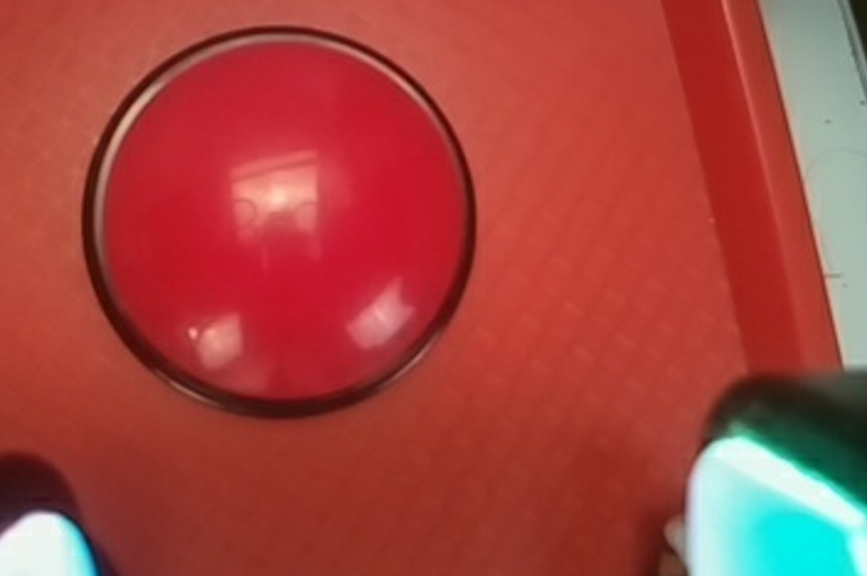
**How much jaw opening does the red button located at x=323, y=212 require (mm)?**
76 millimeters

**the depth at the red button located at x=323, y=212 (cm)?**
15.8 centimeters

